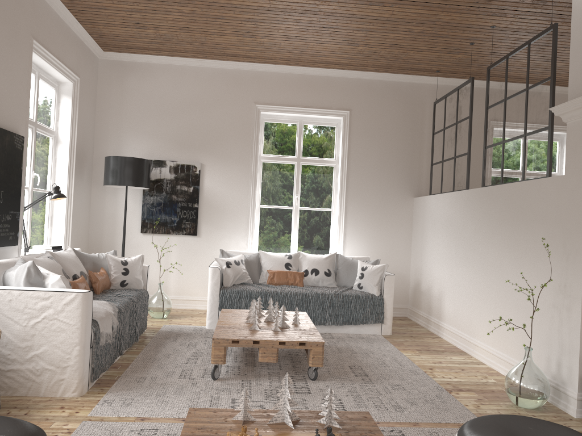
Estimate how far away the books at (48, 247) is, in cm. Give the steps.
Edges: (30, 248), (62, 248)
True span: about 32.1 cm
Span in the image = 62 - 30 = 32 px
Focal length: about 500 px
Distance = focal length * true span / span in the image = 500 * 32.1 / 32 = 501.6 cm
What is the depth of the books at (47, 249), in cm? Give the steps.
Edges: (29, 251), (62, 248)
True span: about 32.8 cm
Span in the image = sqrt((62 - 29)^2 + (251 - 248)^2) = 33 px
Distance = focal length * true span / span in the image = 500 * 32.8 / 33 = 497.0 cm
